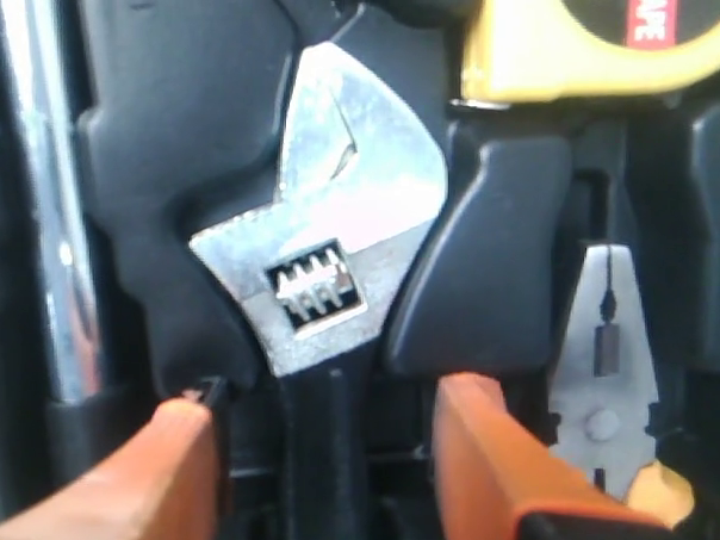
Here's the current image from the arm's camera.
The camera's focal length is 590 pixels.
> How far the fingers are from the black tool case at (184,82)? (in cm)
7 centimeters
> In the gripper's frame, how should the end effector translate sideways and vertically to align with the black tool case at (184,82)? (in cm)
3 centimeters left, then 7 centimeters up
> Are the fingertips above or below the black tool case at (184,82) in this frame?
below
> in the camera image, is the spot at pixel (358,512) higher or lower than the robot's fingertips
lower
